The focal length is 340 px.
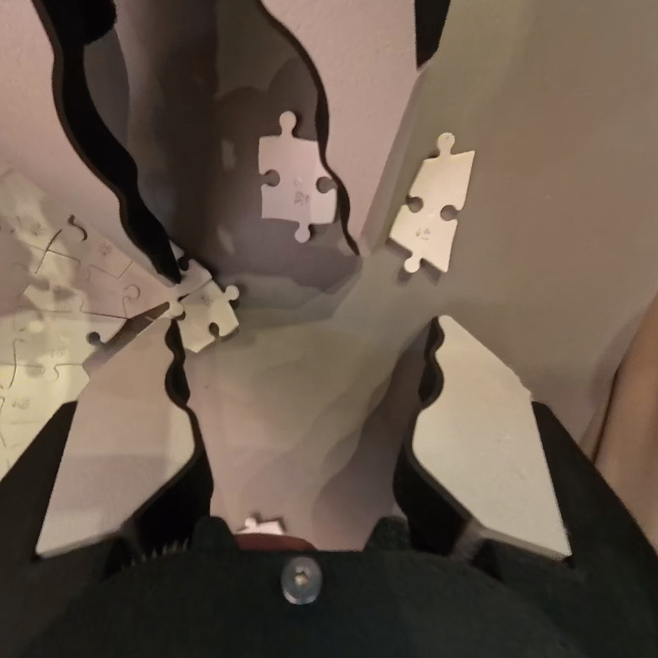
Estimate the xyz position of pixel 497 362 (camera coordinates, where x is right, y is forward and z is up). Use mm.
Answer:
(47, 101, -10)

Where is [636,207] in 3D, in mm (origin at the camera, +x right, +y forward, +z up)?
(108, 133, 42)

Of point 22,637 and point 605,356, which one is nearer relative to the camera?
point 22,637

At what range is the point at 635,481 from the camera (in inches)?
6.83

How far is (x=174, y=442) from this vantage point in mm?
70

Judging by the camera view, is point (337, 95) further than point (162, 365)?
No

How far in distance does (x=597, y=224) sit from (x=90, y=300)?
0.646 feet

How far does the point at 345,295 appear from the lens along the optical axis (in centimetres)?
14.0

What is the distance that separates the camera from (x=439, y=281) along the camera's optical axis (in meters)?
0.139

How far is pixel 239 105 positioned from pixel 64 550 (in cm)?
13.3

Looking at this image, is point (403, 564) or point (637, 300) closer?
point (403, 564)

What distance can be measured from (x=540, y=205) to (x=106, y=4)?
141 millimetres

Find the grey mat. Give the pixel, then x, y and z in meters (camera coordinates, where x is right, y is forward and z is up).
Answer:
[559,154], at (0.078, 0.127, 0.059)

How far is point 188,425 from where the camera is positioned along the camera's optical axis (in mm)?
75

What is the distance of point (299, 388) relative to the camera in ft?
0.495

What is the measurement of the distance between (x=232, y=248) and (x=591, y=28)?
0.443 feet

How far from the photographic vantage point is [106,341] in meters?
0.140

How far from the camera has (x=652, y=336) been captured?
156mm
